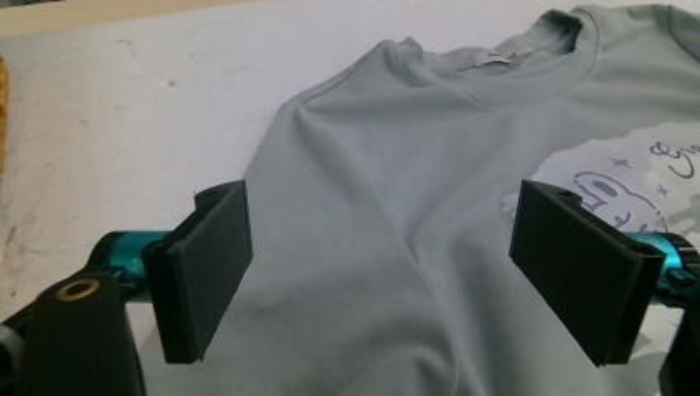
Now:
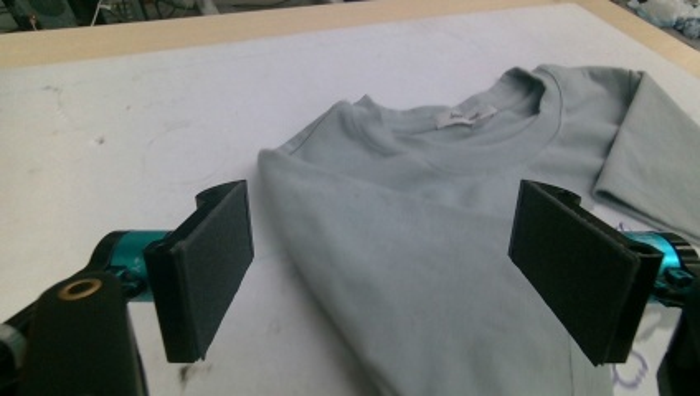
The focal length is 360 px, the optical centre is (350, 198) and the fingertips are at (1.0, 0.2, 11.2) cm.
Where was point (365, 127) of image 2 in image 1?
[407, 64]
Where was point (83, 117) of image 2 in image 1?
[154, 64]
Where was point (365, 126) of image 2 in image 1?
[407, 62]
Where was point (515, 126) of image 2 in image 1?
[551, 62]
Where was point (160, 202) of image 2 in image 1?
[229, 131]
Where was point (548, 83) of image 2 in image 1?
[586, 21]
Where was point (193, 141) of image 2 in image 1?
[252, 81]
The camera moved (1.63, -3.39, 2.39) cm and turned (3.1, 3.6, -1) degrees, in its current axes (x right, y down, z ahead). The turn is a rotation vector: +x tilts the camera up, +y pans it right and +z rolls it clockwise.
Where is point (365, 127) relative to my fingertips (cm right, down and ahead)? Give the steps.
Match in image 1: (407, 64)
Lens distortion: small
Without the rotation = (407, 64) rotated by (-3.1, -3.6, 1) degrees = (385, 88)
Parallax in y = 88 - 127 = -39 px
Pixels from centre = 88 - 198 = -110 px
Depth = (focal length * move down - pixels from centre * move ahead) / parallax = (360 * (-3.39) - (-110) * 2.39) / (-39) = (-1220.4 - (-262.9)) / (-39) = -957.5 / (-39) = 24.6 cm
Right of the camera = (x - centre x) * depth / focal length = (365 - 350) * 24.6 / 360 = 1.0 cm
Down from the camera = (y - centre y) * depth / focal length = (127 - 198) * 24.6 / 360 = -4.9 cm
From the fingertips = (right, down, depth) - fingertips = (1.0, -4.9, 24.6) - (1.0, 0.2, 11.2) = (0.0, -5.1, 13.4) cm
Between the fingers? no
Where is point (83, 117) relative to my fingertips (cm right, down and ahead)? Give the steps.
Match in image 1: (154, 64)
Lens distortion: small
Without the rotation = (154, 64) rotated by (-3.1, -3.6, 1) degrees = (130, 78)
Parallax in x = 130 - 83 = 47 px
Pixels from centre = 130 - 350 = -220 px
Depth = (focal length * move right - pixels from centre * move ahead) / parallax = (360 * 1.63 - (-220) * 2.39) / 47 = (586.8 - (-525.8)) / 47 = 1112.6 / 47 = 23.7 cm
Right of the camera ~ -17.8 cm
Down from the camera ~ -5.3 cm
From the fingertips = (right, down, depth) - fingertips = (-17.8, -5.3, 23.7) - (1.0, 0.2, 11.2) = (-18.8, -5.5, 12.5) cm
Between the fingers? no
